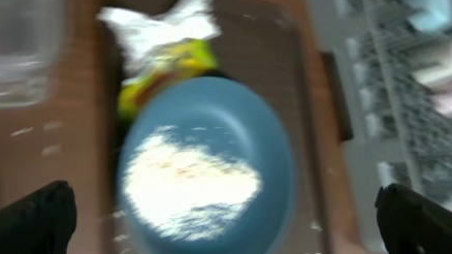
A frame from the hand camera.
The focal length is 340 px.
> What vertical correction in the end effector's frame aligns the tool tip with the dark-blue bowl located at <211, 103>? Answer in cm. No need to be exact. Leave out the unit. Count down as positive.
12
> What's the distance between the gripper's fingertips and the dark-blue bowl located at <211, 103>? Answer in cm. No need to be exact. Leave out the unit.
30
